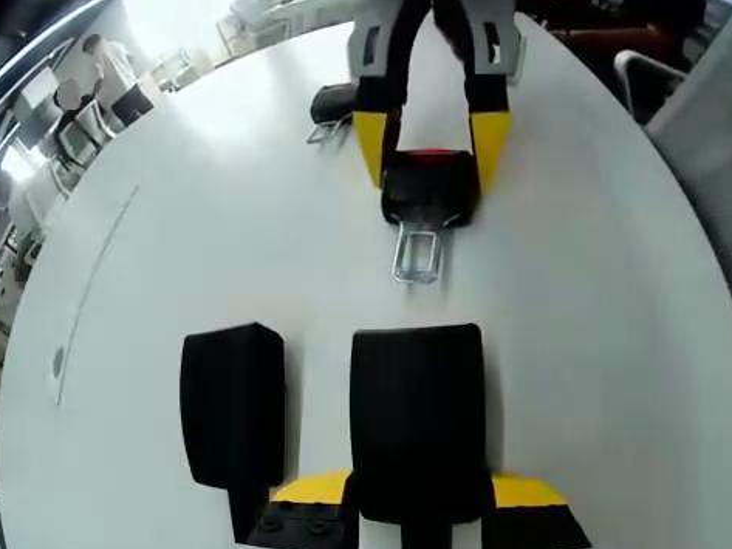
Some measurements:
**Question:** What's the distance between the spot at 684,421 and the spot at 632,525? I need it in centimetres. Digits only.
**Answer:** 5.5

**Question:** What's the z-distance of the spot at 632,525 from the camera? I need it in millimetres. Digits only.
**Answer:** 71

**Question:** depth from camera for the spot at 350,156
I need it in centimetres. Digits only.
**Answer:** 22.2

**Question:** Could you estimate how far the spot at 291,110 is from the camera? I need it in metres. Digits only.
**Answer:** 0.291

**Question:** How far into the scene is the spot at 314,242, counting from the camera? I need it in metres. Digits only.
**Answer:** 0.187

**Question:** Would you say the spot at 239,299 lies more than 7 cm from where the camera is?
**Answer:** Yes.

